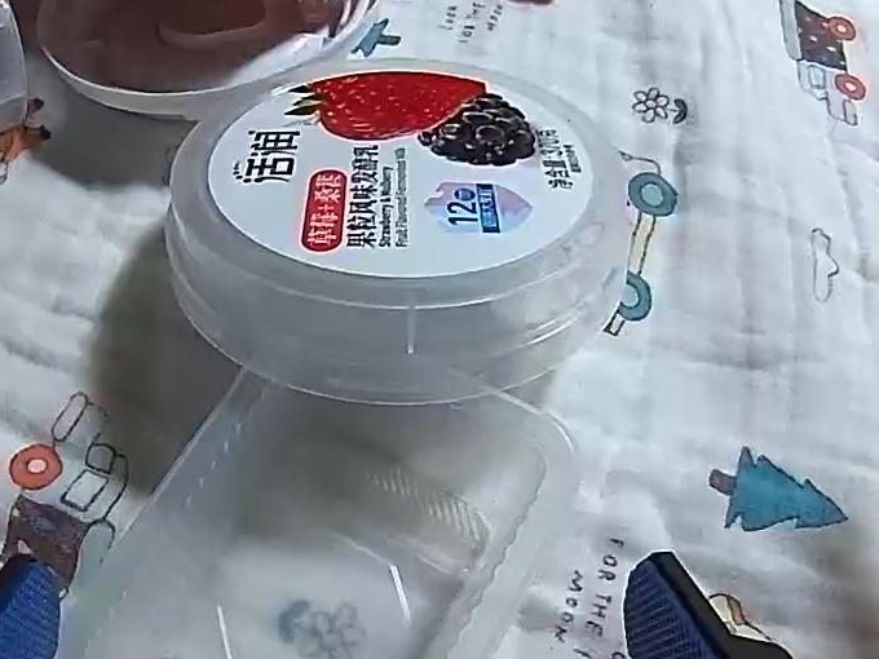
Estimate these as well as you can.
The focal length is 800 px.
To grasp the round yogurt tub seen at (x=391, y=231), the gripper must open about 8.3cm.
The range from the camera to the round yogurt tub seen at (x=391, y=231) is 13.1cm.
